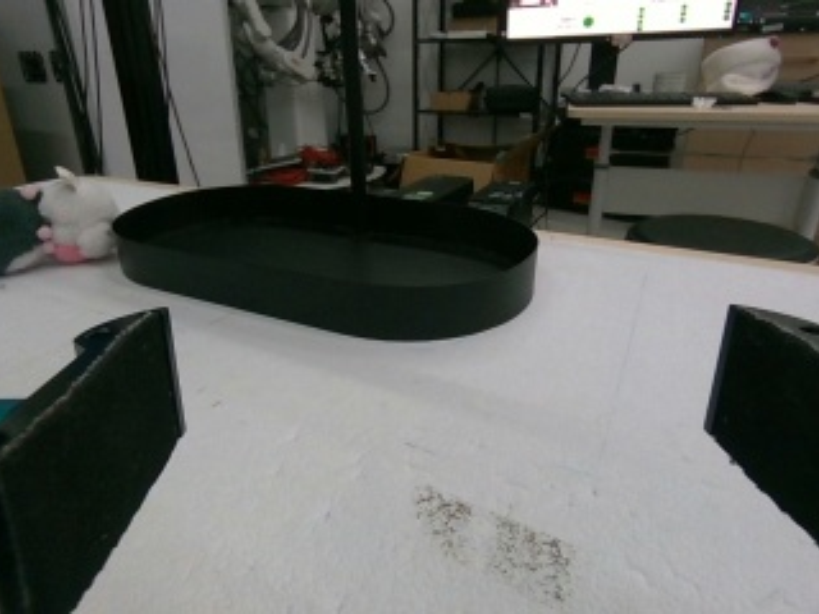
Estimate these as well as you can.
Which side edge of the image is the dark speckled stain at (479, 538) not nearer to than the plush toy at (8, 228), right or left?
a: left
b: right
a: left
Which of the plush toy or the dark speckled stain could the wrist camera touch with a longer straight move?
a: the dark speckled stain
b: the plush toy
b: the plush toy
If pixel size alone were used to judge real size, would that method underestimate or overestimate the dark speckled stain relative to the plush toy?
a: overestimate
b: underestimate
a: overestimate
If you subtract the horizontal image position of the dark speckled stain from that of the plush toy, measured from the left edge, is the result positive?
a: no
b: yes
a: no
